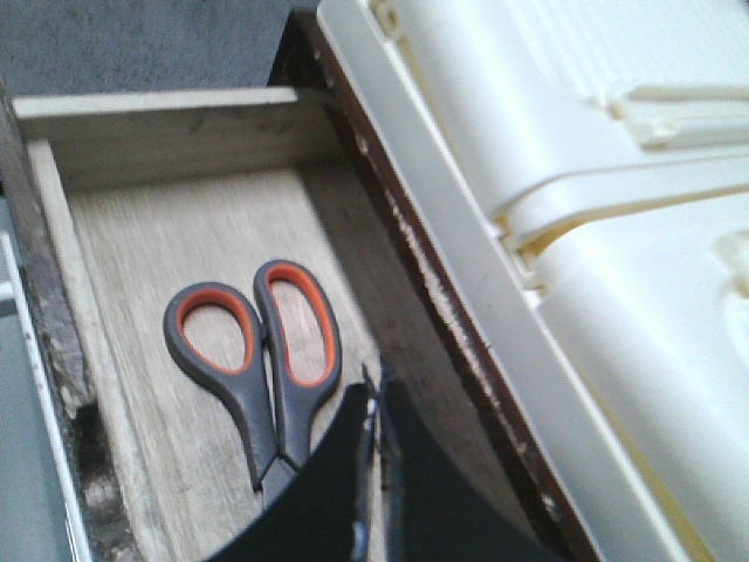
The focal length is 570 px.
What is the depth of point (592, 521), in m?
0.17
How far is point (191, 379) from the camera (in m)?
0.24
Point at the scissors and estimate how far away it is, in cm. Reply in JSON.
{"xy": [276, 447], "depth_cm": 23.5}
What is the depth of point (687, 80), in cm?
23.3
